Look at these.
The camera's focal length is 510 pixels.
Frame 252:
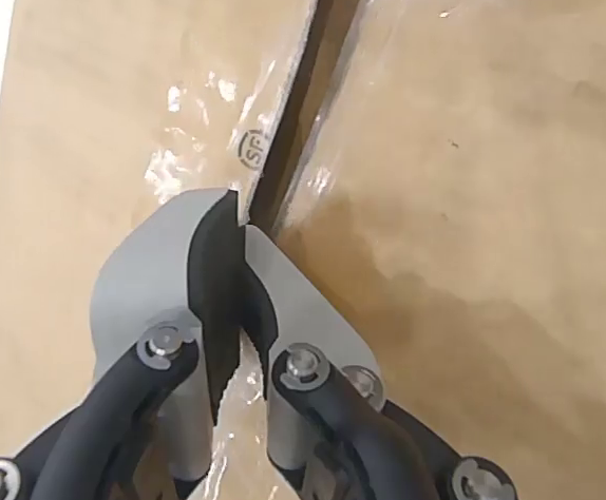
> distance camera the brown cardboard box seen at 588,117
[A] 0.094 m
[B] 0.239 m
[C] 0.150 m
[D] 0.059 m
[A]
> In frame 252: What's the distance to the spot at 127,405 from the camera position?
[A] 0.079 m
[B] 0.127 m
[A]
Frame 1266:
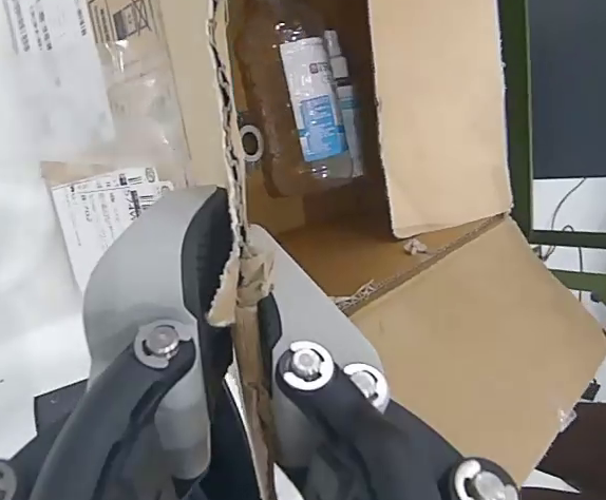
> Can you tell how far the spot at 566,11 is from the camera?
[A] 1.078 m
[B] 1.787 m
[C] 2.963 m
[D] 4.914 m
[A]
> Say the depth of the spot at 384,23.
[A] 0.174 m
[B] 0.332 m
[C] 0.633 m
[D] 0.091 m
[B]
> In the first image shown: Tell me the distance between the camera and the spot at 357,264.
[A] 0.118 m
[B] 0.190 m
[A]
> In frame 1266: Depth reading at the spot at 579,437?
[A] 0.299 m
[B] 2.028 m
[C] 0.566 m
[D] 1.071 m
[D]
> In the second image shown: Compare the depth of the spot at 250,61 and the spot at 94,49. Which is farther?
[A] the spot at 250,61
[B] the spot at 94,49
[A]
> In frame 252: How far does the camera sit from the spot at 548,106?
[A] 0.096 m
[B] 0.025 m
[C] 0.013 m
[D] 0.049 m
[A]
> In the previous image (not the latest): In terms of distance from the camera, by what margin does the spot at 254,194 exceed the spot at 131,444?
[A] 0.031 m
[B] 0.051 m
[B]
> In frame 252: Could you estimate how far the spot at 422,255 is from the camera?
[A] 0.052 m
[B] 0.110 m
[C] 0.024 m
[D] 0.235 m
[B]
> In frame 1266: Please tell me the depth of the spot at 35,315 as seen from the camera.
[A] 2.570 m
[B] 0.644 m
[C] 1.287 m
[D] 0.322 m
[D]
